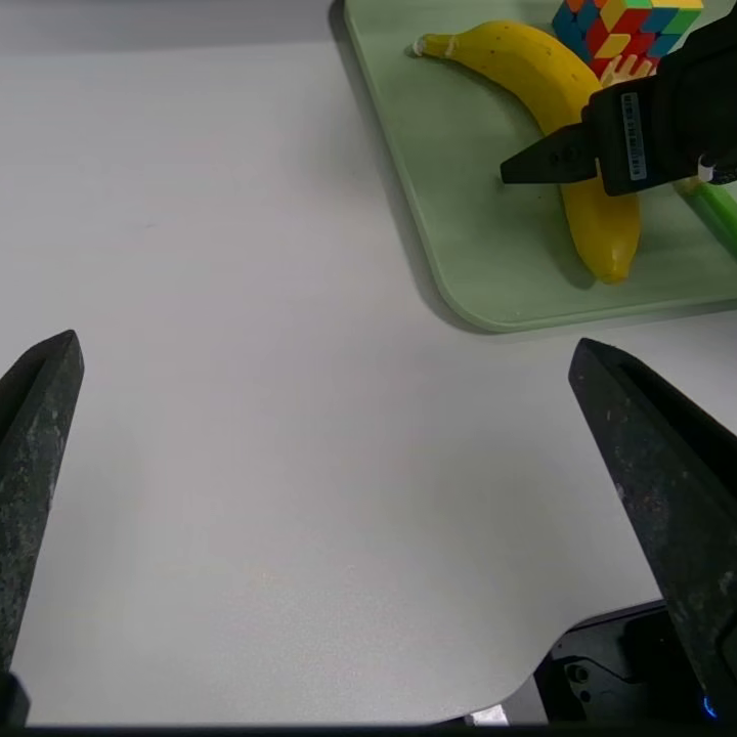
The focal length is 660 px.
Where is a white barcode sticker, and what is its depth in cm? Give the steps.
Location: (632, 124)
Edge pixels: (628, 93), (639, 180)
Span in the image = √((639 - 628)² + (180 - 93)²) = 88 px
Physical span ≈ 4.1 cm
Distance = focal length × physical span / span in the image = 660 × 4.1 / 88 = 30.7 cm
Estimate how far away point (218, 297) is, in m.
0.339
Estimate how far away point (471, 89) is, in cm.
42.0
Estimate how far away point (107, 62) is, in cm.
39.1
